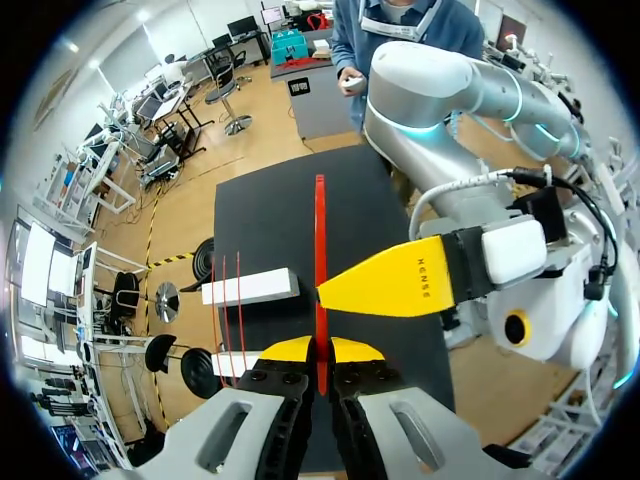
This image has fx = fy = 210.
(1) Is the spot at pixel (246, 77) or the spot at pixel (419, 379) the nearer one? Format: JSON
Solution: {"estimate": "spot at pixel (419, 379)"}
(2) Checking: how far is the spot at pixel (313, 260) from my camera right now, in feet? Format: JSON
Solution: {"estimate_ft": 2.2}
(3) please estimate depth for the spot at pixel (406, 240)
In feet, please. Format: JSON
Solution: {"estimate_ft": 2.1}
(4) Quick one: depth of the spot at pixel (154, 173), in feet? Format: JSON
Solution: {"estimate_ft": 6.2}
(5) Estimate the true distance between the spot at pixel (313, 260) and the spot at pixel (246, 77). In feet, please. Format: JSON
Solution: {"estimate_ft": 12.0}
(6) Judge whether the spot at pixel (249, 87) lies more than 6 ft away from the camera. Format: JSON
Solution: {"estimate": true}
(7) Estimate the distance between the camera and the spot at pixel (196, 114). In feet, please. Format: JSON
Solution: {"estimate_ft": 8.1}
